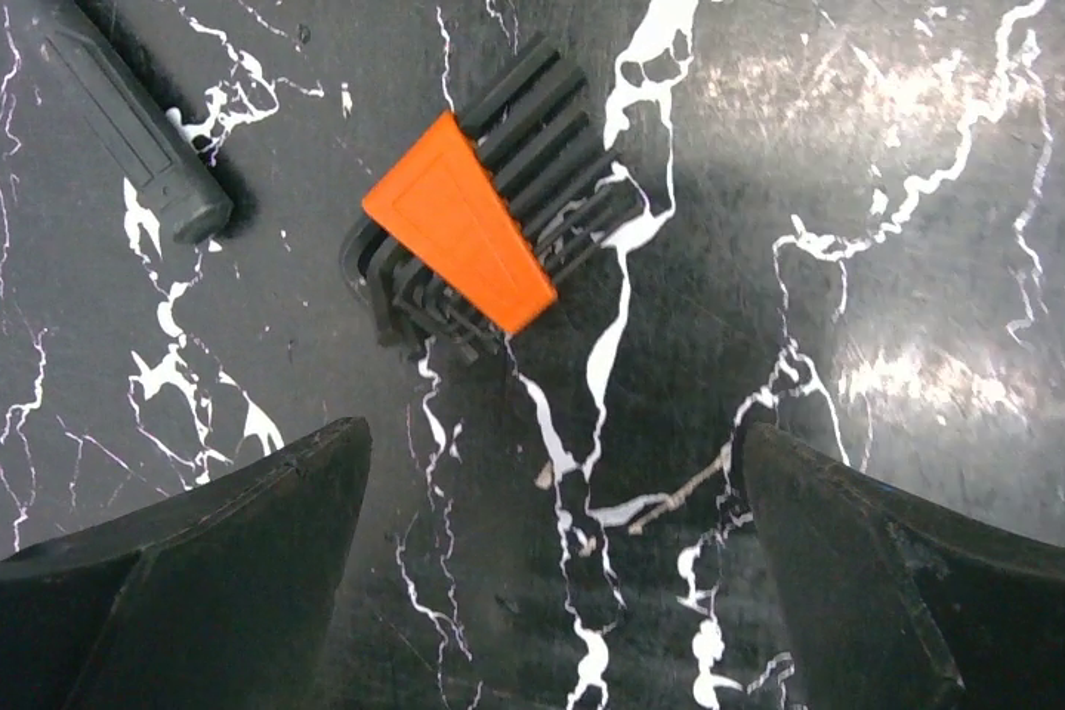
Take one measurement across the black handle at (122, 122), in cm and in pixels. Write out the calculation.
True size ~ 1.6 cm
Opposite edges: (102, 138), (153, 100)
Size in the image = sqrt((153 - 102)**2 + (138 - 100)**2) = 64 px
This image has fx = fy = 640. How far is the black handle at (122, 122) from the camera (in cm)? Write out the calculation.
Depth = focal length * true size / size in the image = 640 * 1.6 / 64 = 16.0 cm
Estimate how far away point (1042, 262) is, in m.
0.138
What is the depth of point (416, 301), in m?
0.163
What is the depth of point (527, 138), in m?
0.149
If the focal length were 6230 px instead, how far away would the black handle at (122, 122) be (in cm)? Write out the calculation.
Depth = focal length * true size / size in the image = 6230 * 1.6 / 64 = 155.8 cm
